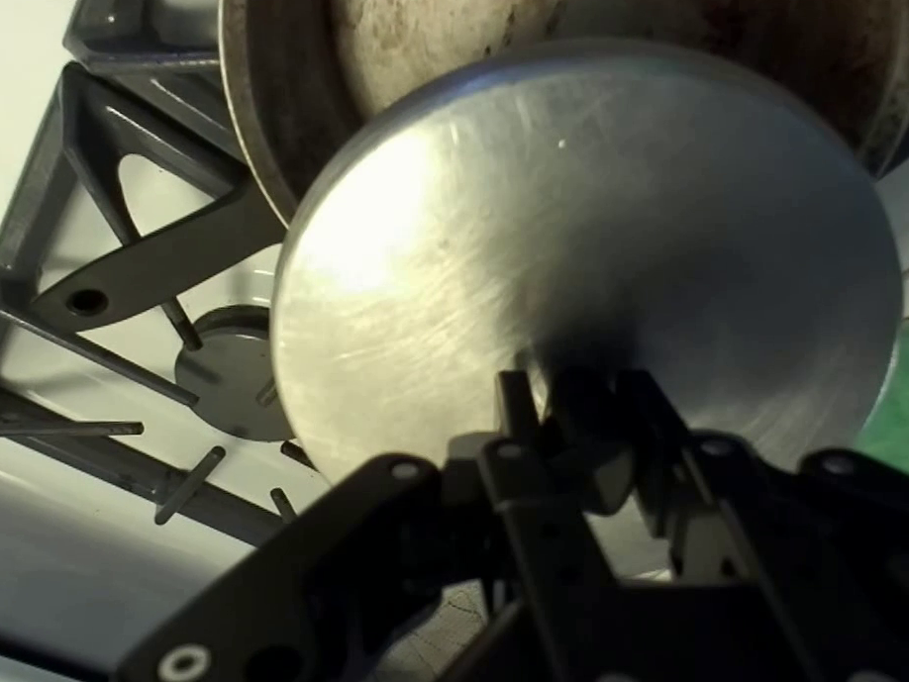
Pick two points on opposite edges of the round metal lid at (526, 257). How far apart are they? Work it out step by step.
Real span: about 13.1 cm
Endpoints: (280, 265), (894, 247)
Span in the image = sqrt((894 - 280)^2 + (265 - 247)^2) = 614 px
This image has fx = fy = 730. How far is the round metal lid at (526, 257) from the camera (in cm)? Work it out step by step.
Depth = focal length * real span / span in the image = 730 * 13.1 / 614 = 15.6 cm
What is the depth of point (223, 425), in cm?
38.5
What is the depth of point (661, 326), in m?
0.164
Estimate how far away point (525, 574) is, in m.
0.089
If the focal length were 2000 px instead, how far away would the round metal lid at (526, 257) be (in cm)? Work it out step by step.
Depth = focal length * real span / span in the image = 2000 * 13.1 / 614 = 42.7 cm
